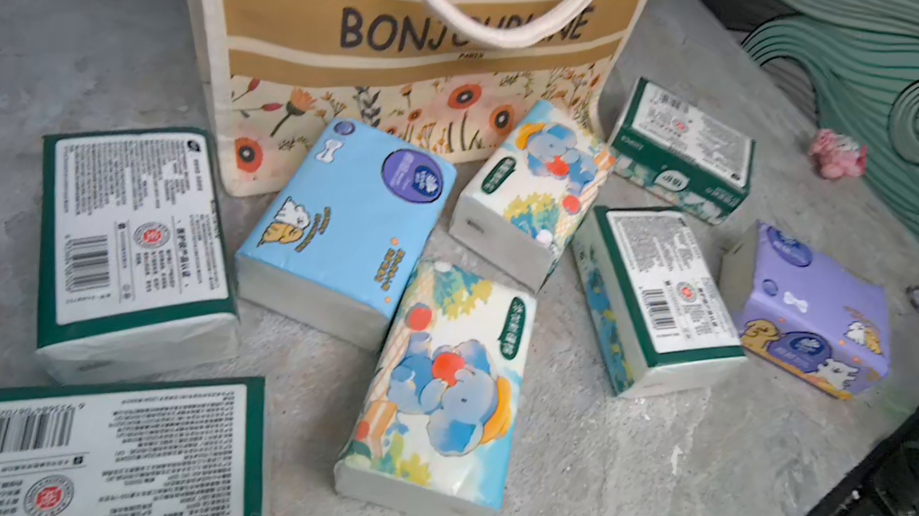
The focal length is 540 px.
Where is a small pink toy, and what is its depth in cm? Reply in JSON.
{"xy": [836, 151], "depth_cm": 66.5}
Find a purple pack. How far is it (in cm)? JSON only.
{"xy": [809, 314], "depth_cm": 45.0}
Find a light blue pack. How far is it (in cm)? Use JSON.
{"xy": [329, 254], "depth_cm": 33.9}
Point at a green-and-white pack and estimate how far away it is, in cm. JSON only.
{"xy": [57, 487], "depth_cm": 23.7}
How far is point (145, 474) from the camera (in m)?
0.249
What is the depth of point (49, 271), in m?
0.281
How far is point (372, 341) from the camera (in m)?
0.367
